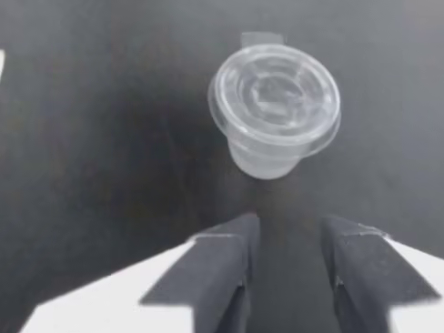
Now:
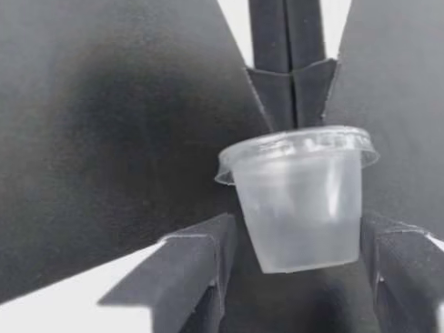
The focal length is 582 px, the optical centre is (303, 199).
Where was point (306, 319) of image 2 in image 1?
[286, 217]
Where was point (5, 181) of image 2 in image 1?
[43, 122]
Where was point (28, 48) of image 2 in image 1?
[52, 23]
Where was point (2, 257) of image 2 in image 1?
[47, 176]
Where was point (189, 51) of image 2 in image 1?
[181, 21]
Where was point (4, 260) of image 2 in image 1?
[48, 179]
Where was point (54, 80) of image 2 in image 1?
[75, 46]
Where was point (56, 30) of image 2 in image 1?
[73, 8]
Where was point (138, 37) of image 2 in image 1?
[140, 12]
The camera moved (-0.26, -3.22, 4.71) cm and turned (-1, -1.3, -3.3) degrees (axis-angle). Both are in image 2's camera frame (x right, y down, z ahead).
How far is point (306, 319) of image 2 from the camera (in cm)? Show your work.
In image 1: (286, 217)
Lens distortion: small
Without the rotation = (286, 217) rotated by (1, 1.3, 3.3) degrees = (298, 206)
Shift in y = 206 - 319 = -113 px
Pixels from centre = 206 - 199 = 7 px
Depth = (focal length · move down - pixels from centre · move ahead) / shift = (582 · (-3.22) - 7 · 4.71) / (-113) = (-1874.04 - 32.97) / (-113) = -1907.01 / (-113) = 16.9 cm
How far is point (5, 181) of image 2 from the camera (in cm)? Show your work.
In image 1: (43, 122)
Lens distortion: small
Without the rotation = (43, 122) rotated by (1, 1.3, 3.3) degrees = (63, 98)
Shift in y = 98 - 181 = -83 px
Pixels from centre = 98 - 199 = -101 px
Depth = (focal length · move down - pixels from centre · move ahead) / shift = (582 · (-3.22) - (-101) · 4.71) / (-83) = (-1874.04 - (-475.71)) / (-83) = -1398.33 / (-83) = 16.8 cm
